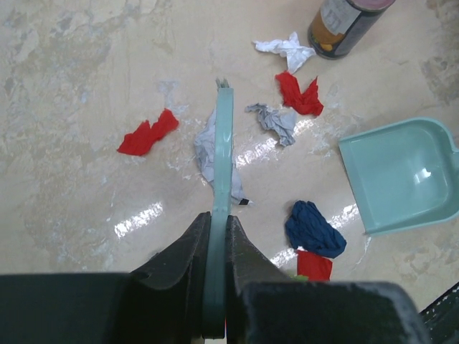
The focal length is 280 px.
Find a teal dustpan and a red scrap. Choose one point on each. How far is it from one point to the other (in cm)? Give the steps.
Teal dustpan: pixel (402, 164), depth: about 39.4 cm
Red scrap: pixel (138, 143), depth: about 37.7 cm
Gap in the image plane: about 37.1 cm
Depth gap = 39.4 - 37.7 = 1.7 cm
Straight-line distance = sqrt(gap in the image plane^2 + depth gap^2) = sqrt(37.1^2 + 1.7^2) = 37.1 cm
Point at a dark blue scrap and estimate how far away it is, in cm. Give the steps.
Pixel: (308, 229)
Edges: (292, 212), (332, 257)
Size in the image = sqrt((332 - 292)^2 + (257 - 212)^2) = 60 px
Physical size: about 7.7 cm
Distance from the camera = focal length * physical size / size in the image = 280 * 7.7 / 60 = 35.9 cm
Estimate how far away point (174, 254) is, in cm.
8.9
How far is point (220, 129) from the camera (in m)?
0.162
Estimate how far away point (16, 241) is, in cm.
34.6
